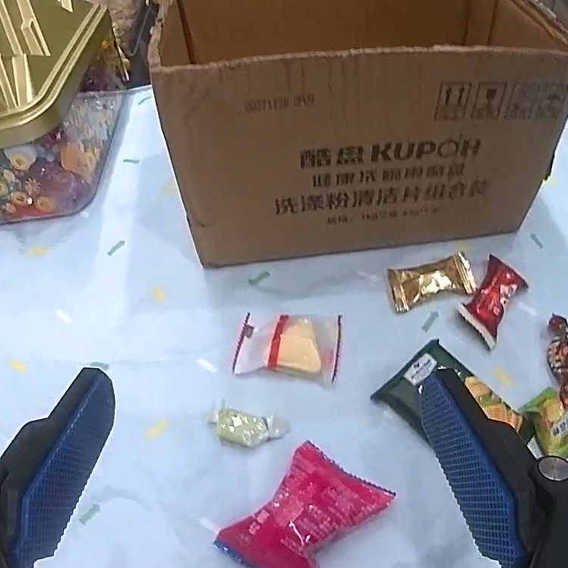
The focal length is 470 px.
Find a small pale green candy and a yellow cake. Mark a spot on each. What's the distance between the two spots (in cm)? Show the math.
Small pale green candy: pixel (247, 427), depth ~ 24.0 cm
Yellow cake: pixel (288, 346), depth ~ 26.6 cm
Offset in the image plane ~ 4.7 cm
Depth offset = 26.6 - 24.0 = 2.6 cm
Total distance = sqrt(offset in the image plane**2 + depth offset**2) = sqrt(4.7**2 + 2.6**2) = 5.4 cm
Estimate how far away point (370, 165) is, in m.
0.250
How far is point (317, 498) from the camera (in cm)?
19.7
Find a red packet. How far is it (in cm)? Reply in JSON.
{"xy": [495, 301], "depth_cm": 26.2}
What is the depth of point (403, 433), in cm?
23.6
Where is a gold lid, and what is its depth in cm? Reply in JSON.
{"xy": [23, 115], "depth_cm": 28.5}
